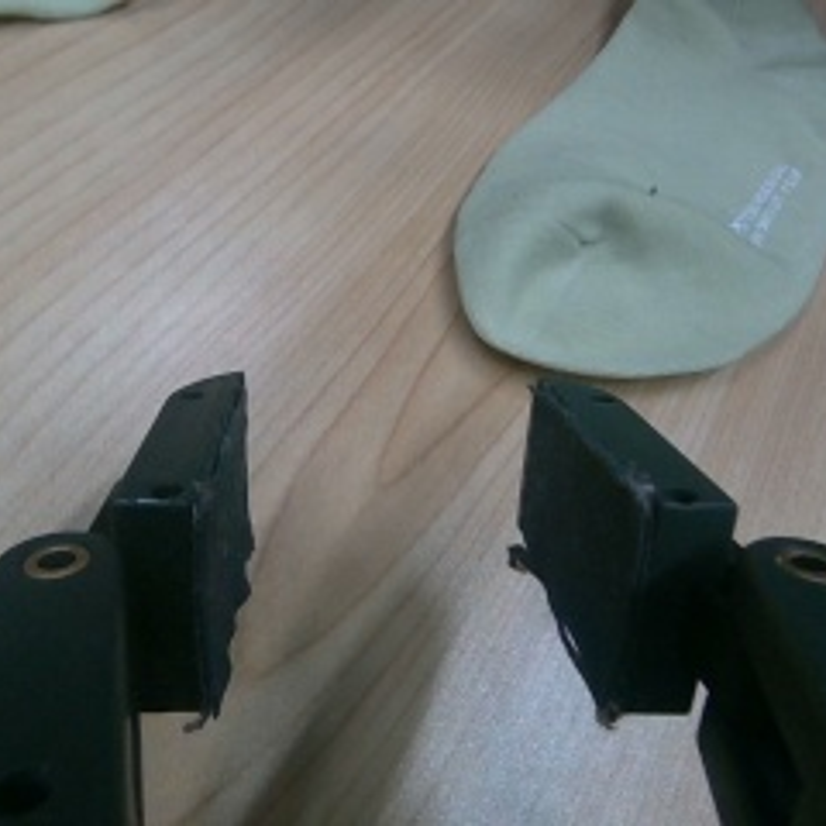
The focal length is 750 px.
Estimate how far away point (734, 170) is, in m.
0.190
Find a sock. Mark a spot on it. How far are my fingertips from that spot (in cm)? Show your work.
Where the fingertips would meet: pixel (384, 463), depth ≈ 11.4 cm
Sock: pixel (652, 208), depth ≈ 15.7 cm
Forward = object depth − fingertip depth = 15.7 − 11.4 = 4.3 cm
Right of the fingertips ≈ 6.0 cm
Down from the fingertips ≈ -5.1 cm
Straight-line distance = √(forward² + right² + down²) = √(4.3² + 6.0² + (-5.1)²) = 9.0 cm
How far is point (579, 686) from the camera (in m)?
0.115
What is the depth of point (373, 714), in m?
0.108
